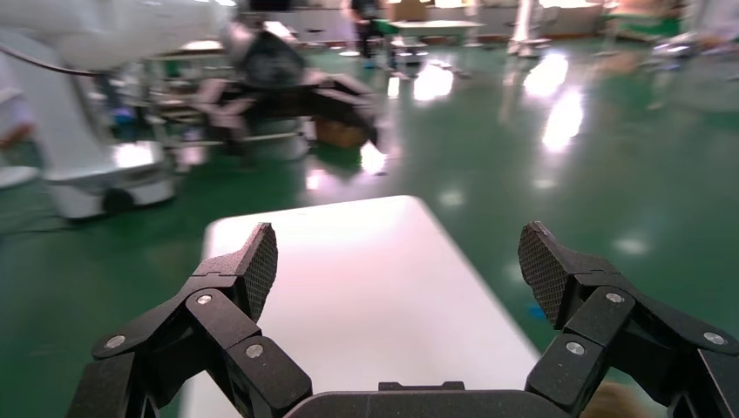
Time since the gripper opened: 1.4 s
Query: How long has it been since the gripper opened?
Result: It has been 1.4 s since the gripper opened.
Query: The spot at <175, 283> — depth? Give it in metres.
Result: 1.68
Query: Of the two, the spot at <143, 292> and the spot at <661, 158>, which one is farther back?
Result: spot at <661, 158>
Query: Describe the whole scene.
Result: A black two-fingered gripper is held open over a plain white surface with rounded corners. Behind it is a large indoor room with a shiny floor, where white machinery, a dark piece of equipment and some tables appear blurred. Bright lights reflect off the floor in several places.
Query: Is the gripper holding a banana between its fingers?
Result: No, it isn't.
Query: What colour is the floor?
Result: The floor is green.
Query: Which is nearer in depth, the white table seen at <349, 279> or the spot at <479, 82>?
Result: white table seen at <349, 279>
